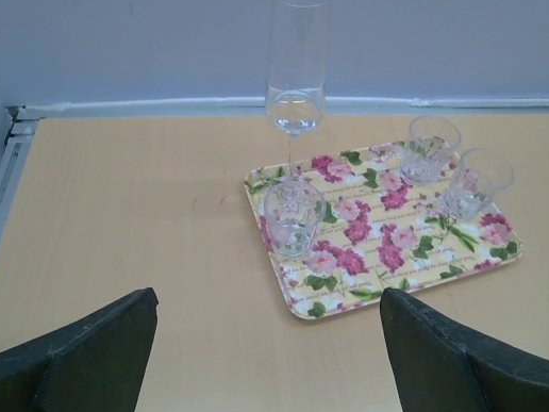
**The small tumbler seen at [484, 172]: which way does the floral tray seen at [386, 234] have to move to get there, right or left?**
right

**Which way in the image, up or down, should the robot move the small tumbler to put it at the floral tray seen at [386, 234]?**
down

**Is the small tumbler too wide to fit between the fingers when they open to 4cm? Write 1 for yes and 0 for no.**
1

